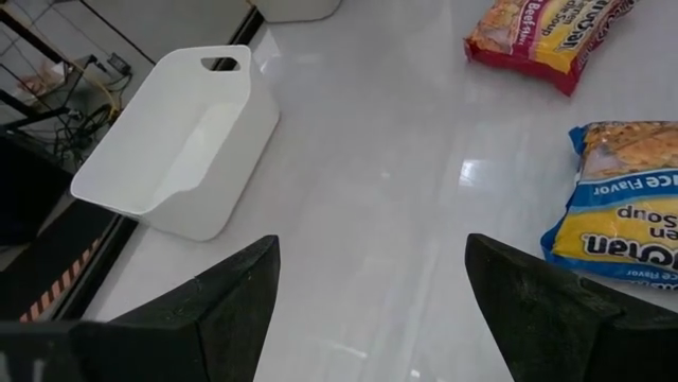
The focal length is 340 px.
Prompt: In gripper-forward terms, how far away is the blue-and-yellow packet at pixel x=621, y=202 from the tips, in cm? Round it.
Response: Approx. 10 centimetres

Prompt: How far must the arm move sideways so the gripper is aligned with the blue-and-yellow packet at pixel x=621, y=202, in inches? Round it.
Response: Right: 6 inches

